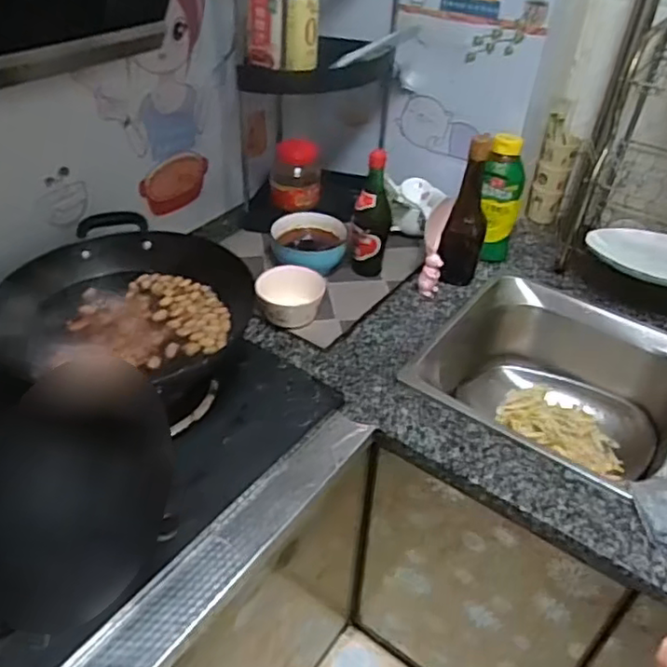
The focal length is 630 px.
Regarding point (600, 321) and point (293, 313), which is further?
point (600, 321)

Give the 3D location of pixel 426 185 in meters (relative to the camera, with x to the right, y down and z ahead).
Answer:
(0.194, -0.309, 1.307)

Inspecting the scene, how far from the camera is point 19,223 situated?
0.969m

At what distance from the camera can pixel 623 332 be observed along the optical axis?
3.732 ft

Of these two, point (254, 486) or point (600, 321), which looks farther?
point (600, 321)

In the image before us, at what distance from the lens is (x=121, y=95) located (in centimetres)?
102.4

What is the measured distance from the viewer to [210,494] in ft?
2.567

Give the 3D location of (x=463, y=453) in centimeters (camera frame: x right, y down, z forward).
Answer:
(18.0, 16.6, 86.7)

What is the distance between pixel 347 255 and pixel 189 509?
1.919ft

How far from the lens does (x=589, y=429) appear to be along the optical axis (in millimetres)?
1138

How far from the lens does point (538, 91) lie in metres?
1.156

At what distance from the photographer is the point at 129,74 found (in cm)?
101.8

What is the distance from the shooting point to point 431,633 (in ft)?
4.024

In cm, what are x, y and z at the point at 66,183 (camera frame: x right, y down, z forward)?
(-43.0, -24.3, 100.9)

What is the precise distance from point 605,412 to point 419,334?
41.1 centimetres

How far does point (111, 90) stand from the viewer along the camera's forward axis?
100.6 cm

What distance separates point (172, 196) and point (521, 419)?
0.785m

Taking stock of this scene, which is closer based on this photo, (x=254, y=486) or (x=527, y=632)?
(x=254, y=486)

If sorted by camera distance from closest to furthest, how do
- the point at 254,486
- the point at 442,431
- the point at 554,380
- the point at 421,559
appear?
the point at 254,486 → the point at 442,431 → the point at 421,559 → the point at 554,380

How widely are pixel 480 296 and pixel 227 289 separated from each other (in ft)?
1.628

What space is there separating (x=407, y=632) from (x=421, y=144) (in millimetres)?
1019

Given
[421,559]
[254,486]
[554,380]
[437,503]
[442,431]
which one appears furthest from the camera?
[554,380]

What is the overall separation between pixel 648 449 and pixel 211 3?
3.697 feet
